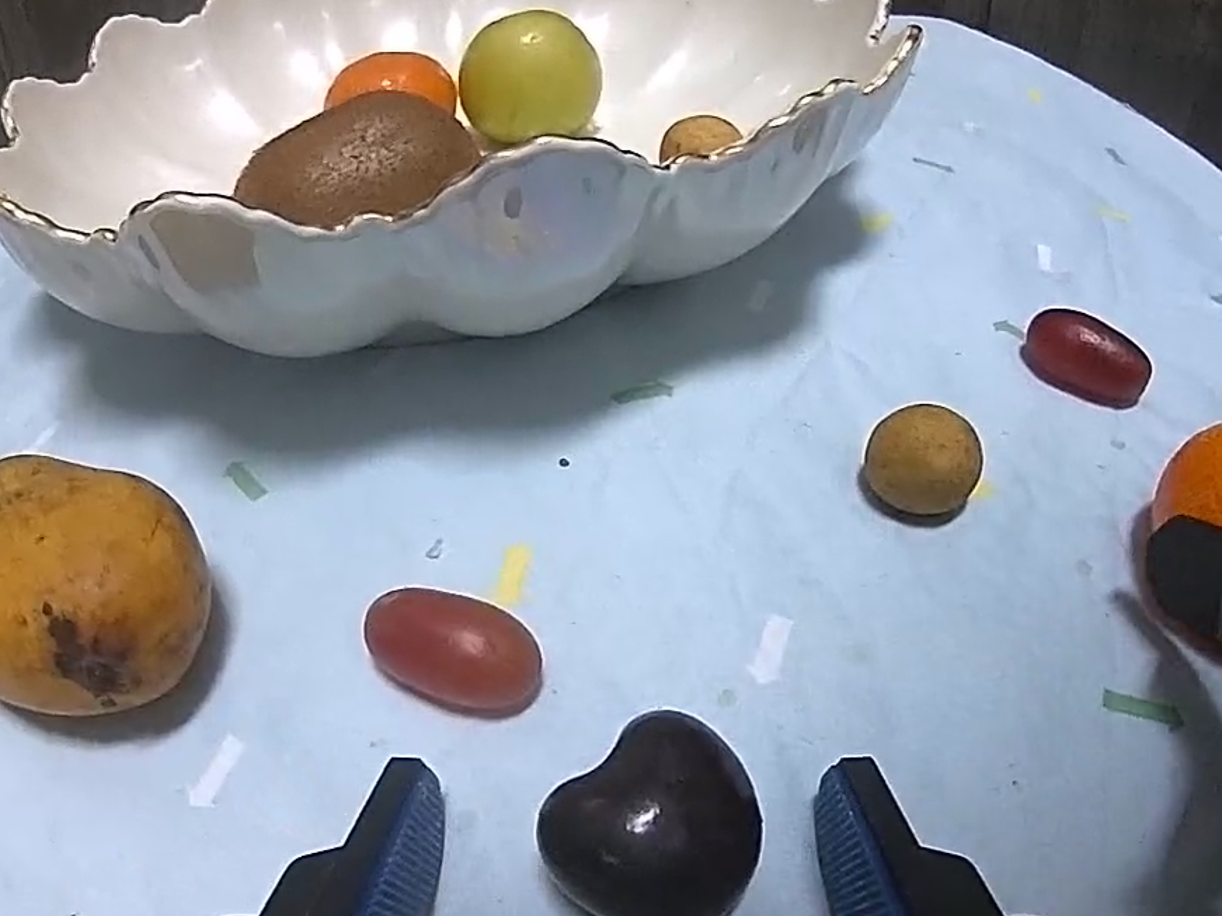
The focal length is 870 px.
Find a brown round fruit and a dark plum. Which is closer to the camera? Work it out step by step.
Brown round fruit: at (923, 463), depth: about 15.3 cm
Dark plum: at (650, 828), depth: about 10.2 cm
Depths: 10.2 < 15.3
Closer to the camera: dark plum
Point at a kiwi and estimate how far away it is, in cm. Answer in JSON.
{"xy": [357, 152], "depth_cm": 16.9}
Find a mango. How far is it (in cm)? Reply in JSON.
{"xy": [65, 585], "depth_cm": 11.3}
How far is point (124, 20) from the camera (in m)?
0.240
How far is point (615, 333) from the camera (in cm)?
20.4
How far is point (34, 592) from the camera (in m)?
0.112
